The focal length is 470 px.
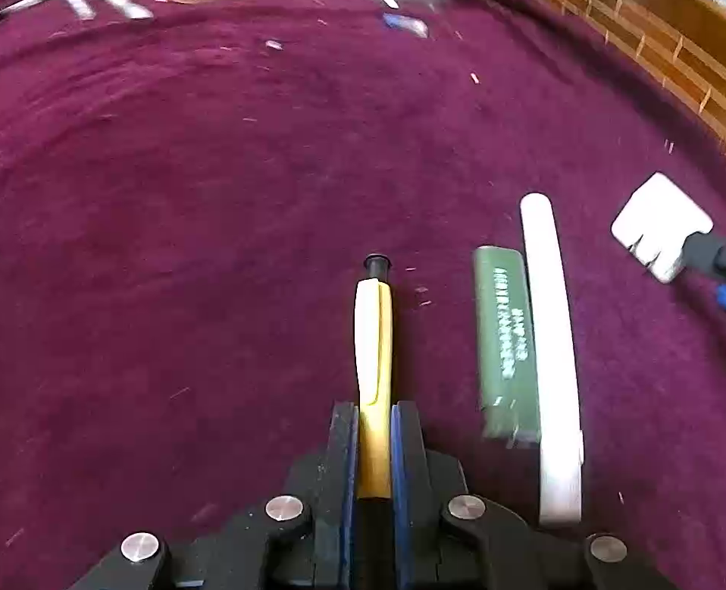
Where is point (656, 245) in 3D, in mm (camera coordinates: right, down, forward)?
(149, -26, 203)

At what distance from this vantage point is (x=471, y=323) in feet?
0.59

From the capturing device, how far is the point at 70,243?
178 mm

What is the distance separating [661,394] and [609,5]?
1.07 metres

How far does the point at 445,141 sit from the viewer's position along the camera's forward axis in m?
0.25

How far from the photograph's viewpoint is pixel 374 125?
9.79 inches

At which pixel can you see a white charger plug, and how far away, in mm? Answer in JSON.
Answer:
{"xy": [660, 225], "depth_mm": 204}

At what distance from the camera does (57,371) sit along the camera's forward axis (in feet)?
0.48

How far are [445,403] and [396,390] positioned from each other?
0.02 metres

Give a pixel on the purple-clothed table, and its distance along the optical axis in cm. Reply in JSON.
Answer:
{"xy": [185, 167], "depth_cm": 21.3}

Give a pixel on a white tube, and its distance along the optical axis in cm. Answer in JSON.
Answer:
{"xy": [552, 349], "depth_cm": 16.3}

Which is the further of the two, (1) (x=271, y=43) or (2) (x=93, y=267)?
(1) (x=271, y=43)

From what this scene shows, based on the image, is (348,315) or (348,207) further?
(348,207)

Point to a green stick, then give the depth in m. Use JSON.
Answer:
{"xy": [505, 345], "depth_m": 0.163}

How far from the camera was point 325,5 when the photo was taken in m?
0.35

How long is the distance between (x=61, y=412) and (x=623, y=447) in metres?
0.21

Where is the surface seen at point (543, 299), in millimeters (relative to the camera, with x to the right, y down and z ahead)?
(72, 2, 176)

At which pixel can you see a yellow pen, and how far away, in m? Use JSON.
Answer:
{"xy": [372, 349], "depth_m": 0.140}

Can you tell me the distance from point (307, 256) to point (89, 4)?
15.50 inches

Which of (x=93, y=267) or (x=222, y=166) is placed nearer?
(x=93, y=267)

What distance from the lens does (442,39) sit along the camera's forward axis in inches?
13.12

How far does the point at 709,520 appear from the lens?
0.14 metres
